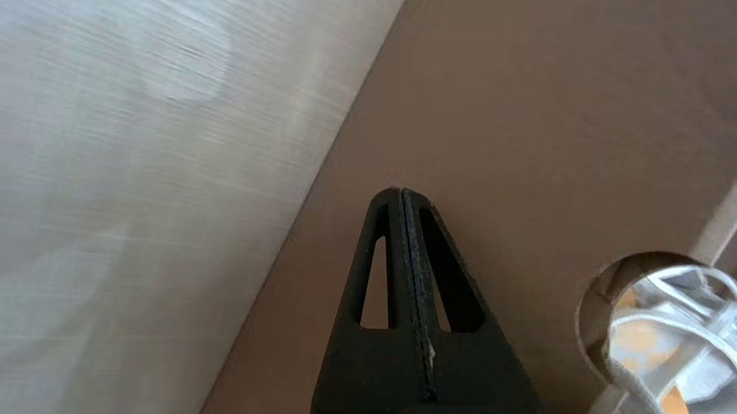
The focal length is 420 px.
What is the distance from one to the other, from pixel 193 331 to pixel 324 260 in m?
0.060

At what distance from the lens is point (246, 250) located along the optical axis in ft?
0.547

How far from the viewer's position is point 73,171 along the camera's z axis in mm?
121

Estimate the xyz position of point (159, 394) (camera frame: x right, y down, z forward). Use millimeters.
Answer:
(-85, 76, 167)

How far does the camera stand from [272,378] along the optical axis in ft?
0.546

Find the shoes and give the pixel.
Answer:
(669, 346)

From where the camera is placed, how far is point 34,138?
0.113m

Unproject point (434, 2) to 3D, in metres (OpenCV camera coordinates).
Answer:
(0.025, -0.078, 0.164)

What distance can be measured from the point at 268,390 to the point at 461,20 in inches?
6.30

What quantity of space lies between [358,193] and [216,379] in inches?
4.17

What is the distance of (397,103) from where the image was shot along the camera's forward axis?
0.548ft

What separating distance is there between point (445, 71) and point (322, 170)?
2.46 inches

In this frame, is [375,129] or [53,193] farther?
[375,129]

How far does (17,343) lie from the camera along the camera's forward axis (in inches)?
5.05

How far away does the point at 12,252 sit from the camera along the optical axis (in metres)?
0.119

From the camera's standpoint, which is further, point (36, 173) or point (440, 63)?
point (440, 63)

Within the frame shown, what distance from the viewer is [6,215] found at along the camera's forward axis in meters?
0.115
